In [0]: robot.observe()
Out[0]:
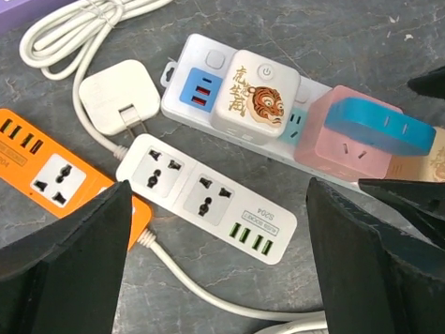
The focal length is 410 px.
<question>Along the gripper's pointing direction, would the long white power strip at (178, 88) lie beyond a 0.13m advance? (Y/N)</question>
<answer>Y</answer>
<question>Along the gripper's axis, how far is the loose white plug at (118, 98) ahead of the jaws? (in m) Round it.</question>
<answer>~0.18m</answer>
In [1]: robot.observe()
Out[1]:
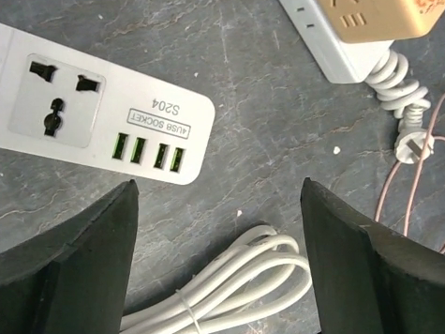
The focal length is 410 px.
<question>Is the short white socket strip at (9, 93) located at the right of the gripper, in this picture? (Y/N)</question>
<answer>N</answer>
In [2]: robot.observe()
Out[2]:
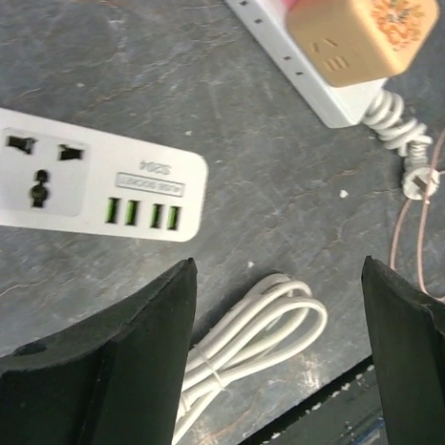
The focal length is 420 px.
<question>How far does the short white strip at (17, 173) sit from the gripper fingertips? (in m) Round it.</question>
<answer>~0.12m</answer>
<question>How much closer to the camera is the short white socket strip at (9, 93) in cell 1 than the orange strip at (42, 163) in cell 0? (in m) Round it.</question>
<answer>0.17m</answer>
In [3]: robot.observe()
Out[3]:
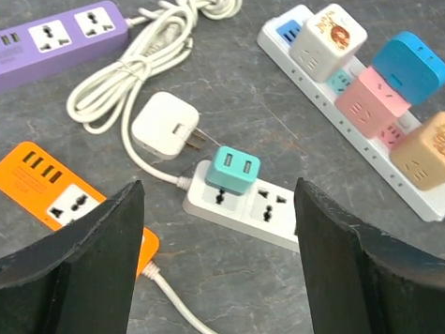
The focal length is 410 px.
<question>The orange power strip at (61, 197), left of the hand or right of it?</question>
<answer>Left</answer>
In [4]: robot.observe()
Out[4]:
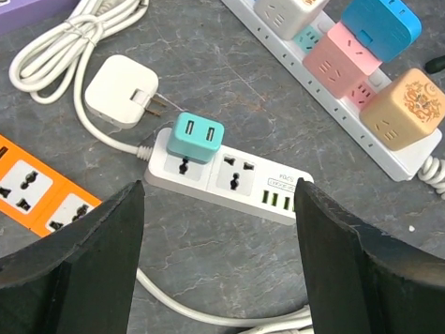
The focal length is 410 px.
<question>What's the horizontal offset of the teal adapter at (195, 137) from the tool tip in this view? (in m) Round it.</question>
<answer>Left by 0.02m</answer>
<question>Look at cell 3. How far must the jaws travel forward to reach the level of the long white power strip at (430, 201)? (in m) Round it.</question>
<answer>~0.15m</answer>
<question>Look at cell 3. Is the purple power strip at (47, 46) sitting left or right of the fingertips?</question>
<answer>Left</answer>
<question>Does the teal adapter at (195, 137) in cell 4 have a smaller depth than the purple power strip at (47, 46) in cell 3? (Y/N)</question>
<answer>Y</answer>
